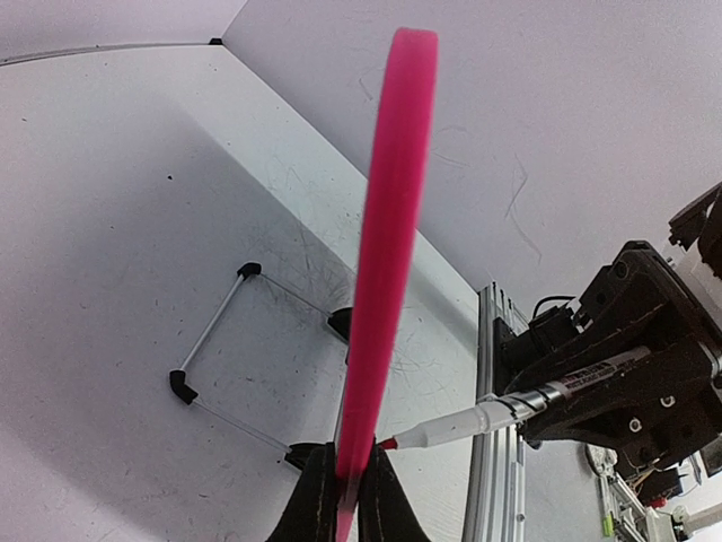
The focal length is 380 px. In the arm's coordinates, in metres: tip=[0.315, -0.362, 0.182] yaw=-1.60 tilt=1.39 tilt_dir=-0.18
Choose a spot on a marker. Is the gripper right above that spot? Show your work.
Marker: at (498, 412)
Where the gripper would land: (169, 522)
Offset right in the picture ≈ 0.038 m
Offset up in the picture ≈ 0.015 m
Picture right, in the arm's axes = (cos(yaw), sin(yaw)) = (cos(-1.60), sin(-1.60)) = (-0.029, -1.000)
Picture up, in the arm's axes = (-sin(yaw), cos(yaw)) = (1.000, -0.029)
Move = offset right × picture right + offset up × picture up = 0.038 × (-0.029, -1.000) + 0.015 × (1.000, -0.029) = (0.014, -0.038) m
Goal = tip + move = (0.315, -0.362) + (0.014, -0.038) = (0.329, -0.400) m
Length of the move = √(0.014² + (-0.038)²) = 0.040 m
Lined up (within 0.02 m)? 0.040 ≥ 0.02, so no
